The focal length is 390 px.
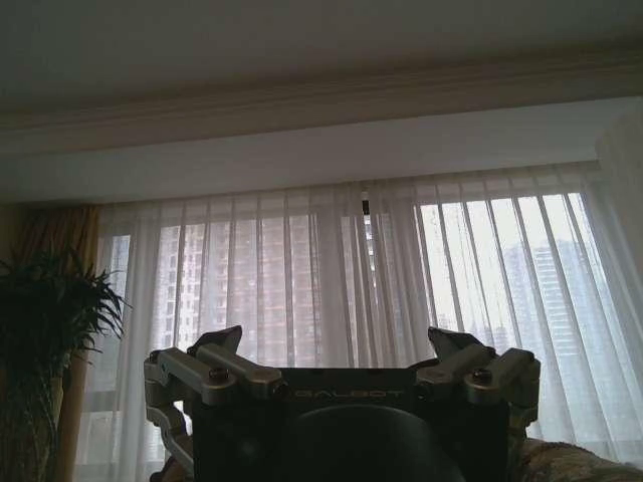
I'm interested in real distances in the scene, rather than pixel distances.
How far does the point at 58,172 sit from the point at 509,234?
284.7 cm

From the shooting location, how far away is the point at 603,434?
2.17 metres

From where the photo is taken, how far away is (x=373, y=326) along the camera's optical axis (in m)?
2.50

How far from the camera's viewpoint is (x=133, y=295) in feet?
8.91

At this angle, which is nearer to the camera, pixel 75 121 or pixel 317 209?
pixel 75 121

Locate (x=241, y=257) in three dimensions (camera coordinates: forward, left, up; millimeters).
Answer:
(2723, 522, -96)

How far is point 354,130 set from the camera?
204.5cm

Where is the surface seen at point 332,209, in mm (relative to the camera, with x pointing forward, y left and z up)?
(2789, -105, 243)

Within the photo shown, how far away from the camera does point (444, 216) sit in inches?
107.04

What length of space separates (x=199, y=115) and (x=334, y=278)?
1.29 metres

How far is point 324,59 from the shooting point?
1.90 metres

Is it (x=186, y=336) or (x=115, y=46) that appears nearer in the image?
(x=115, y=46)

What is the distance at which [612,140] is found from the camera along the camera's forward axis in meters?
2.08

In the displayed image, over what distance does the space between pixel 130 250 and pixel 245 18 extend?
1878 millimetres

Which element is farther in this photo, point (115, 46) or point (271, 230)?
point (271, 230)

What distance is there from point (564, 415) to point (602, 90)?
5.761 ft

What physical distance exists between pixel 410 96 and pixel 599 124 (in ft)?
3.44

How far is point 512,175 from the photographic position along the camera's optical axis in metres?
2.76

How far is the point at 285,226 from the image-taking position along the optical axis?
2764mm

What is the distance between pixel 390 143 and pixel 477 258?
1.01m

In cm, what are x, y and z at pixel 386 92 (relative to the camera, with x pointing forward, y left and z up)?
(199.8, -35.2, 77.0)
